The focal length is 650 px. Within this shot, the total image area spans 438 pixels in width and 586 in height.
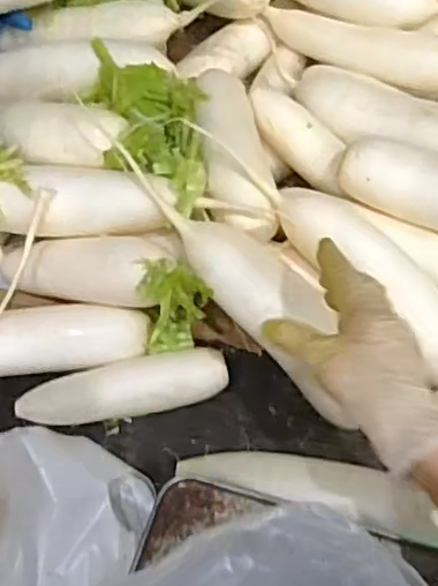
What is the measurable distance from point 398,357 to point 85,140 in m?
0.37

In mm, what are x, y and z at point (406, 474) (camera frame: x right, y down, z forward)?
(122, 119, 411)

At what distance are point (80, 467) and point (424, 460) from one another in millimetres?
320

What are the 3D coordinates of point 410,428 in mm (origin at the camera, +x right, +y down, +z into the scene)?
(125, 89, 414)

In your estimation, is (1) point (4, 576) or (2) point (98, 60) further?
(2) point (98, 60)

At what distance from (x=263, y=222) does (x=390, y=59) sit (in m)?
0.28

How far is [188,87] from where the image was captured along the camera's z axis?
71.6 cm

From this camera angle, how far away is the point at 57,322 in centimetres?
63.7

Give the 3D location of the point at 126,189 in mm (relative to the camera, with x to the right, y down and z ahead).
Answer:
(-87, -96, 637)

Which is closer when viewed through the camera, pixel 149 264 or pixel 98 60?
pixel 149 264

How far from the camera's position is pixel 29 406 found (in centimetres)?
60.5

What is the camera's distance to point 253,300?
59.3 centimetres

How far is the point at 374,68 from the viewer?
76.8cm

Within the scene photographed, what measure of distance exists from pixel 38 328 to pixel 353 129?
0.39 meters

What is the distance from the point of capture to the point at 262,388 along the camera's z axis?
67.3 cm

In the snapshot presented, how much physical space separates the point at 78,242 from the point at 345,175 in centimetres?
27.3

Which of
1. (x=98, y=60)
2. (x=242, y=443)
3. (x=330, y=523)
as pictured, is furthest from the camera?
(x=98, y=60)

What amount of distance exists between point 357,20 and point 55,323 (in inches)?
20.01

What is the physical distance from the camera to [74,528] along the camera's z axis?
56.7 centimetres

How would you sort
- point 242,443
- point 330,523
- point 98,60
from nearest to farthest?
point 330,523, point 242,443, point 98,60

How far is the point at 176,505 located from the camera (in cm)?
50.1

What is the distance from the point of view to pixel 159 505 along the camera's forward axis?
0.50m

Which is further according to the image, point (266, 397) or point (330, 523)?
point (266, 397)
